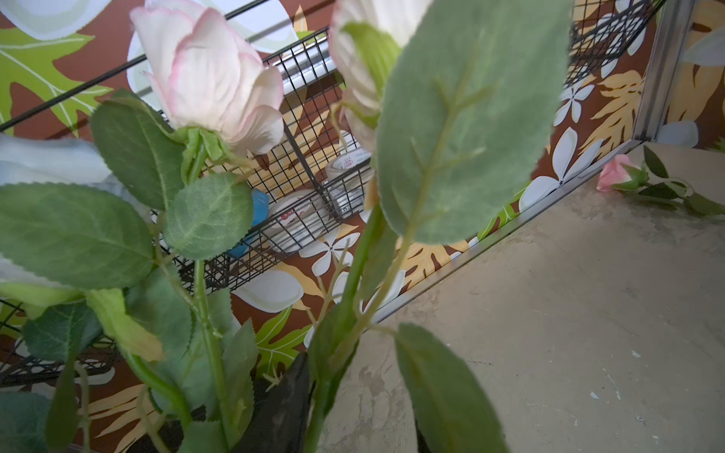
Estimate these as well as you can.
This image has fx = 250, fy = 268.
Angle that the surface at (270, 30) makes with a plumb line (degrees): 2
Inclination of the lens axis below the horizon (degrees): 35
